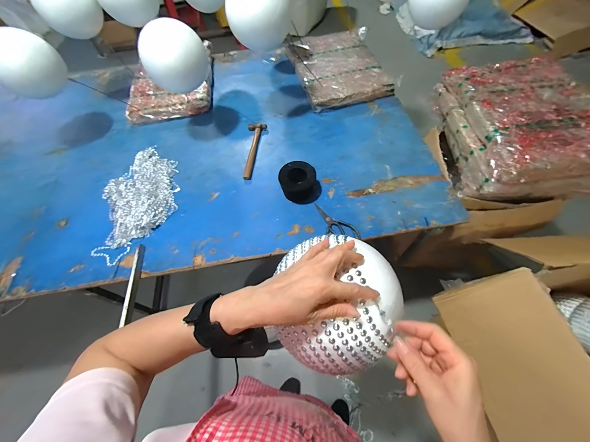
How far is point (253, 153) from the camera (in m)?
0.925
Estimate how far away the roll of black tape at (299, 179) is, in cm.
80.5
